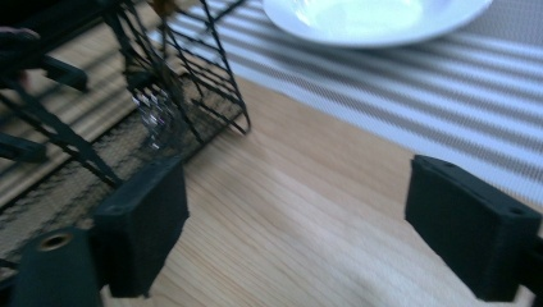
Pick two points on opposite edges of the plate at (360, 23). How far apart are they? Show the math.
Real span ~ 16.7 cm
Edge pixels: (274, 23), (466, 23)
Apparent span = 466 - 274 = 192 px
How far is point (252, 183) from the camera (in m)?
0.205
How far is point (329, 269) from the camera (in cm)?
16.2
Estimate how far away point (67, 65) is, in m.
0.299
